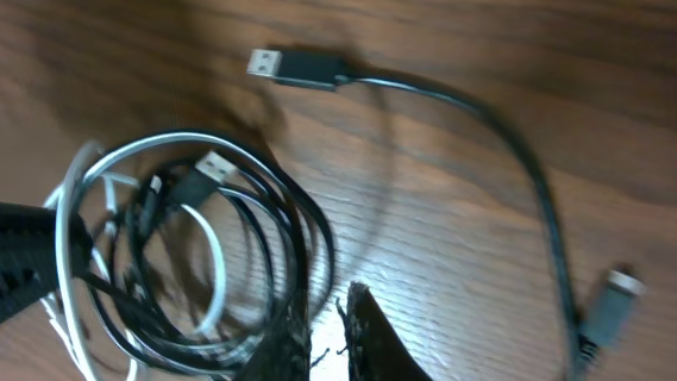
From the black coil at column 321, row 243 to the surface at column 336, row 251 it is 0.8 cm.
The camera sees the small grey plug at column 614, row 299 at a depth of 14.6 cm.
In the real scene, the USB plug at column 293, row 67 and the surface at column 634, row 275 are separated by 15.3 cm, point to point.
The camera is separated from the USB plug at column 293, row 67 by 16.6 cm.
